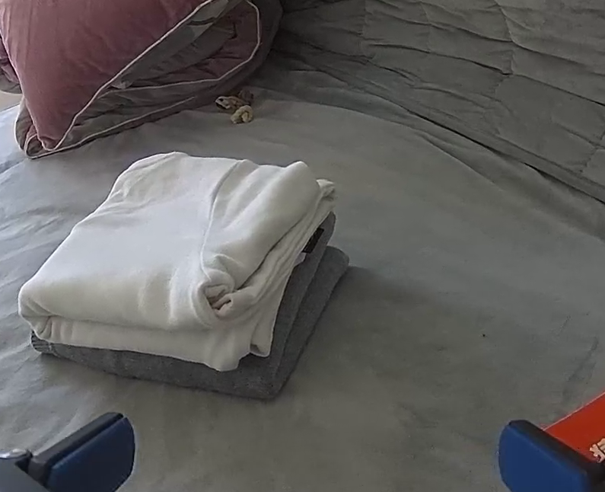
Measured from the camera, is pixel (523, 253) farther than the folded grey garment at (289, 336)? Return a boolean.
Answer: true
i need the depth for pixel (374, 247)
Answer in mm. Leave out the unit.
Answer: 436
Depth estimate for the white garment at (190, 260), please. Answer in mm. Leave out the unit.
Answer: 304
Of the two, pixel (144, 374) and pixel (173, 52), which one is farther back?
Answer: pixel (173, 52)
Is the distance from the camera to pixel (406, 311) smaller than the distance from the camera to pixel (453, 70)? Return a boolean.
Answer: true
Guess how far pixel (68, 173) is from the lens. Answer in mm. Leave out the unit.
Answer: 755
